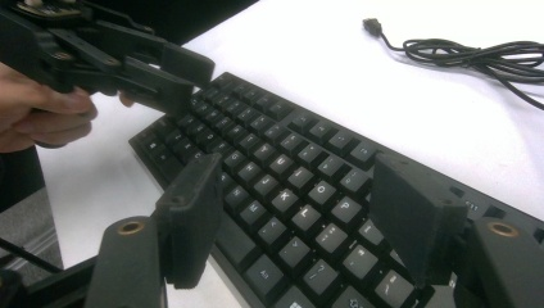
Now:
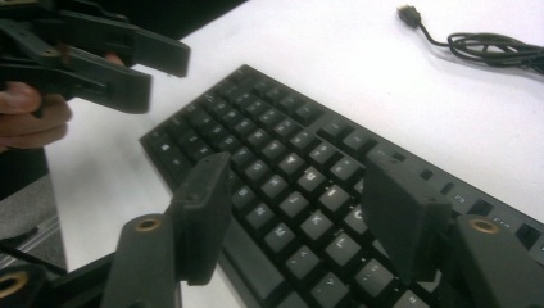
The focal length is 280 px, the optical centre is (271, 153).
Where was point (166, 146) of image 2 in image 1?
[153, 145]
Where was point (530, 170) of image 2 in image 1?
[468, 149]
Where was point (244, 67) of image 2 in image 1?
[225, 74]
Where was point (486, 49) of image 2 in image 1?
[435, 52]
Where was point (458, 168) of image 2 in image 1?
[410, 152]
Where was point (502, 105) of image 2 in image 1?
[447, 98]
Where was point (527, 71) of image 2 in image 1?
[468, 69]
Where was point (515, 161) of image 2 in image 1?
[456, 143]
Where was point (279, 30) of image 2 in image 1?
[257, 41]
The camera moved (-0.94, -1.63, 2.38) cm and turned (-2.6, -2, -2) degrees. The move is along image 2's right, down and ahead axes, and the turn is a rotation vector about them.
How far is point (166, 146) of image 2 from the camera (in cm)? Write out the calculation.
In image 1: (153, 145)
Lens distortion: small
Corrected for the turn = (153, 145) rotated by (2.6, 2, 2) degrees = (165, 129)
Disparity in y = 129 − 146 = -17 px
Pixels from centre = 129 − 153 = -24 px
Depth = (focal length × move down − pixels from centre × move ahead) ÷ disparity = (280 × (-1.63) − (-24) × 2.38) ÷ (-17) = (-456.4 − (-57.12)) ÷ (-17) = -399.28 ÷ (-17) = 23.5 cm
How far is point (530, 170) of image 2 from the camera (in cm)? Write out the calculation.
In image 1: (468, 149)
Lens distortion: small
Corrected for the turn = (468, 149) rotated by (2.6, 2, 2) degrees = (483, 143)
Disparity in x = 483 − 530 = -47 px
Pixels from centre = 483 − 271 = 212 px
Depth = (focal length × move right − pixels from centre × move ahead) ÷ disparity = (280 × (-0.94) − 212 × 2.38) ÷ (-47) = (-263.2 − 504.56) ÷ (-47) = -767.76 ÷ (-47) = 16.3 cm
